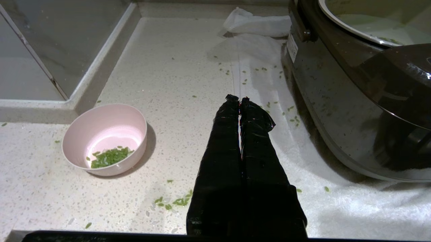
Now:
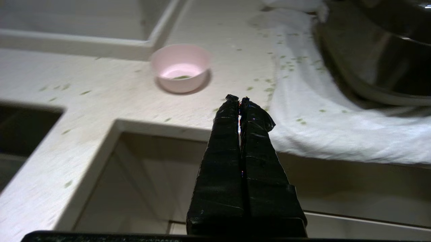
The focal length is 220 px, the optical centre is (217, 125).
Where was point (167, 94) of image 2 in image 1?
[94, 178]
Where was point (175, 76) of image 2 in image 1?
[105, 150]
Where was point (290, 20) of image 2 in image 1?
[257, 49]
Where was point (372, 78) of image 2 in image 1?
[360, 156]
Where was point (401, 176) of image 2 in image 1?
out of view
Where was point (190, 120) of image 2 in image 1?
[121, 223]
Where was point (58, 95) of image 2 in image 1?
out of view
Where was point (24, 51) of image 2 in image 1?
out of view
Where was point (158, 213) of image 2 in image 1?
out of view
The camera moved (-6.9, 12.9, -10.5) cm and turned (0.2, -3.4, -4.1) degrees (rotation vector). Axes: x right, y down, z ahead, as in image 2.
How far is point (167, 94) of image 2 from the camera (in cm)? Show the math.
Match in image 1: (94, 178)
Lens distortion: small
Without the rotation = (94, 178) rotated by (-0.2, 3.4, 4.1) degrees = (107, 169)
Parallax in y = 169 - 94 = 75 px
Pixels from centre = 169 - 125 = 44 px
Depth = (focal length × move down - pixels from centre × move ahead) / parallax = (220 × 12.9 - 44 × (-10.5)) / 75 = (2838 - (-462)) / 75 = 3300 / 75 = 44.0 cm
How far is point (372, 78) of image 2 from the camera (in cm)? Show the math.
Match in image 1: (360, 156)
Lens distortion: small
Without the rotation = (360, 156) rotated by (-0.2, 3.4, 4.1) degrees = (377, 169)
Parallax in y = 169 - 78 = 91 px
Pixels from centre = 169 - 125 = 44 px
Depth = (focal length × move down - pixels from centre × move ahead) / parallax = (220 × 12.9 - 44 × (-10.5)) / 91 = (2838 - (-462)) / 91 = 3300 / 91 = 36.3 cm
